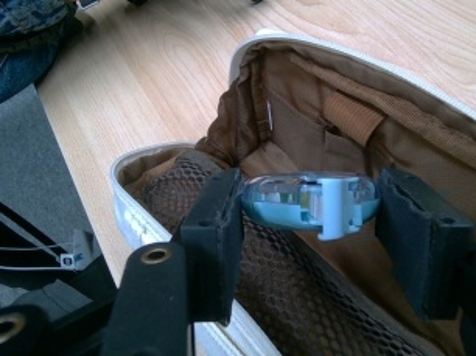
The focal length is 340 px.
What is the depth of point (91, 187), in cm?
25.6
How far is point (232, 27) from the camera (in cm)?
30.9
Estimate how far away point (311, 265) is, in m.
0.147
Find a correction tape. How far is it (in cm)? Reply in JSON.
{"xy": [325, 202], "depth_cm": 8.3}
